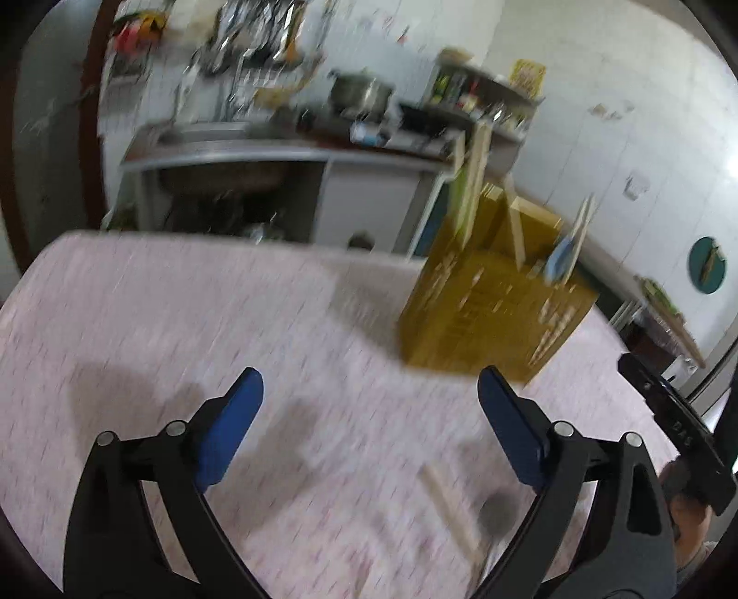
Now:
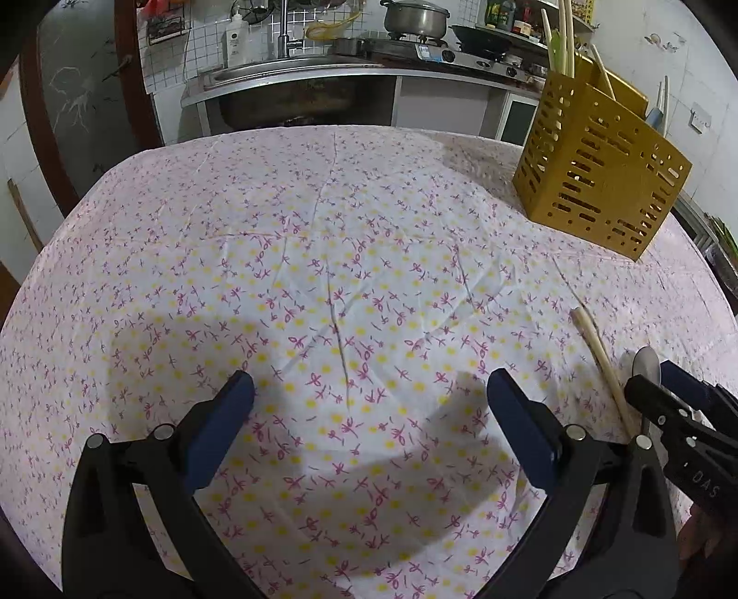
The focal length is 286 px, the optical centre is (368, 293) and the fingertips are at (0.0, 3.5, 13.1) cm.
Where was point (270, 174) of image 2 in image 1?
[171, 316]
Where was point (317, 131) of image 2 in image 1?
[221, 255]
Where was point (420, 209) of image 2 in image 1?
[290, 376]
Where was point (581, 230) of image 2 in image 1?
[462, 369]
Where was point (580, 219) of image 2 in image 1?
[459, 362]
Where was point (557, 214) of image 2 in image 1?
[433, 363]
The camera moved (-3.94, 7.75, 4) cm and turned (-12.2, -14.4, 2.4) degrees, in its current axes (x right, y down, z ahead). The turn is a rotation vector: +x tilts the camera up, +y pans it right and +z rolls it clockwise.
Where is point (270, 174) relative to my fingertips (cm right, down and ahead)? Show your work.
Match in image 1: (171, 316)
Lens distortion: too large to triangulate
Depth by eye ≈ 21.3 cm
Right of the camera ≈ -8.2 cm
Down from the camera ≈ -9.9 cm
Offset = (right, down, depth) - fingertips = (-8.2, -9.9, 21.3) - (0.0, 3.5, 13.1) = (-8.2, -13.4, 8.2) cm
If I closed now, would that point be between the fingertips? no
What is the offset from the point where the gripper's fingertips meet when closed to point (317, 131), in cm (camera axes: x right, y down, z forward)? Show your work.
Match in image 1: (221, 255)
Lens distortion: too large to triangulate
Depth by eye ≈ 27.9 cm
Right of the camera ≈ -5.7 cm
Down from the camera ≈ -18.2 cm
Offset = (right, down, depth) - fingertips = (-5.7, -18.2, 27.9) - (0.0, 3.5, 13.1) = (-5.7, -21.7, 14.8) cm
If I closed now, would that point be between the fingertips? no
